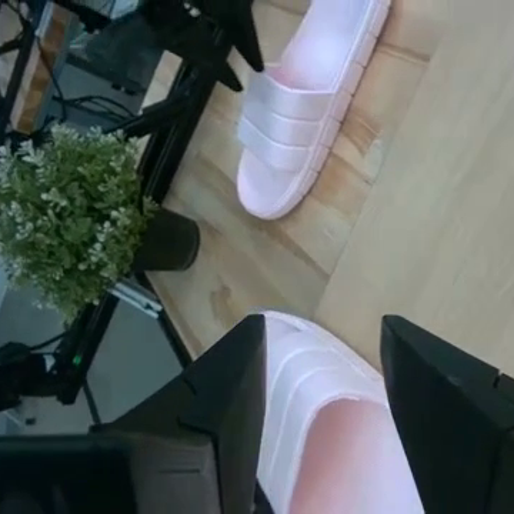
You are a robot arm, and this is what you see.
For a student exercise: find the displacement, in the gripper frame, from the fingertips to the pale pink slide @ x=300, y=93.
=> left: 0.003 m, up: 0.045 m, forward: 0.300 m
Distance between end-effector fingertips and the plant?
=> approx. 0.369 m
